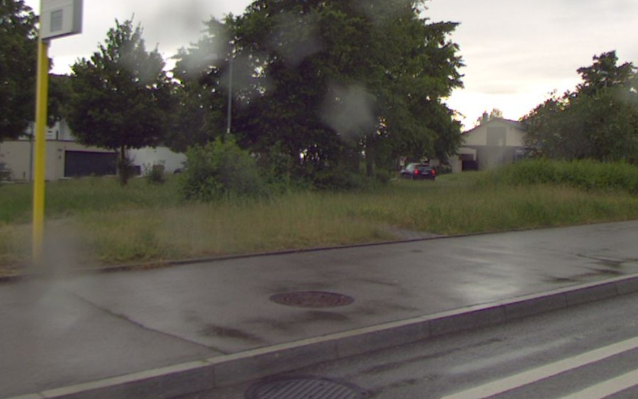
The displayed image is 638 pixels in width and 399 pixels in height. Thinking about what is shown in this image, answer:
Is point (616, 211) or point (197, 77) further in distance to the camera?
point (197, 77)

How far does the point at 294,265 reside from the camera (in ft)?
29.0

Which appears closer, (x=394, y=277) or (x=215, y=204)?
(x=394, y=277)

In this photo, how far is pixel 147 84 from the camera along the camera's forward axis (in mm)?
31701

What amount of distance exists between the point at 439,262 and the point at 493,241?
8.94ft

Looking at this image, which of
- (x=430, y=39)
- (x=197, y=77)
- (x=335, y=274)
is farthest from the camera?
(x=430, y=39)

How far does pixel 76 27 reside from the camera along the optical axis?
290 inches

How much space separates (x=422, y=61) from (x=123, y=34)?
42.2ft

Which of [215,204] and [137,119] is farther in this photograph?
[137,119]

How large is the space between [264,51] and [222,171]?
24.9 feet

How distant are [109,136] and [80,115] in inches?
63.1

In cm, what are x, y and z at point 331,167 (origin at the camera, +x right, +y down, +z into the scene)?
(33, -91, 2238)

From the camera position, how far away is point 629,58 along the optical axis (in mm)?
63018

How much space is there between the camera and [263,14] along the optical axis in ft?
67.1

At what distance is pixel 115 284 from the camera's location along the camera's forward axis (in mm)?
7338

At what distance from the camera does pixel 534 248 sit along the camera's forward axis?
10.9 m

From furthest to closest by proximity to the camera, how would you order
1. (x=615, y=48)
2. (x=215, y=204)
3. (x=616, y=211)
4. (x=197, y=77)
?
(x=615, y=48) → (x=197, y=77) → (x=616, y=211) → (x=215, y=204)

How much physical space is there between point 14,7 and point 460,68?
21.0 meters

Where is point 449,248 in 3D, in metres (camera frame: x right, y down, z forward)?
(1.77, 0.64, 10.58)

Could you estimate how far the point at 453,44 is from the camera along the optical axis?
33.0 meters

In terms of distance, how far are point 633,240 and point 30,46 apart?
17717 millimetres

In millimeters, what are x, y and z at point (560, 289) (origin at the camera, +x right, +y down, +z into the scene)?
(2400, 863, 7811)

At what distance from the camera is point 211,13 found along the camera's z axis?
70.5 feet
